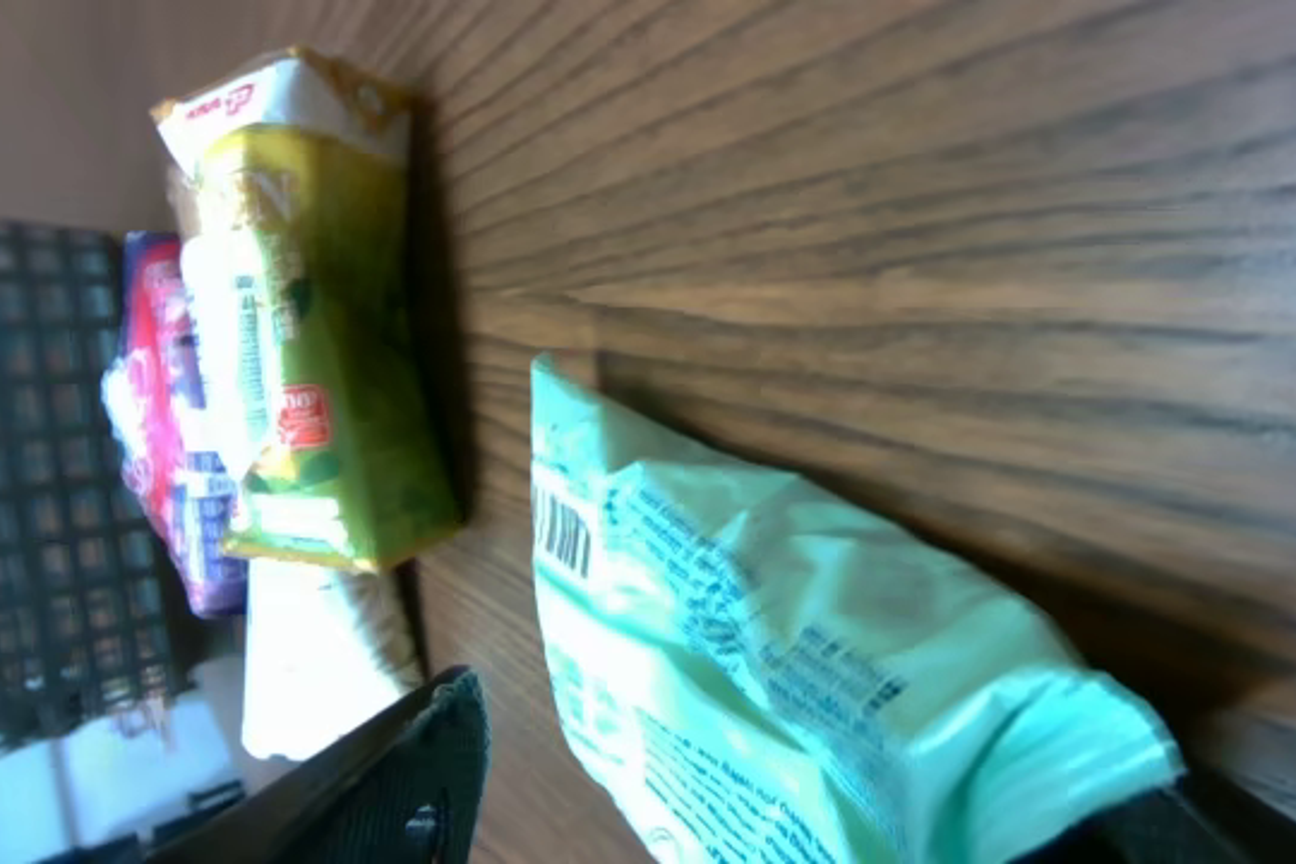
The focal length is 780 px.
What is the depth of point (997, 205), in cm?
9.5
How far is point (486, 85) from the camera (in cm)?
18.6
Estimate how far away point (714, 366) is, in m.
0.138
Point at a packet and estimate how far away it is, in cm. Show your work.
Location: (289, 142)
Edge pixels: (273, 56), (356, 571)
Size in pixels = sqrt((356 - 273)^2 + (571 - 56)^2) = 522 px
Real size ≈ 12.6 cm
Distance from the camera = focal length * real size / size in pixels = 780 * 12.6 / 522 = 18.8 cm
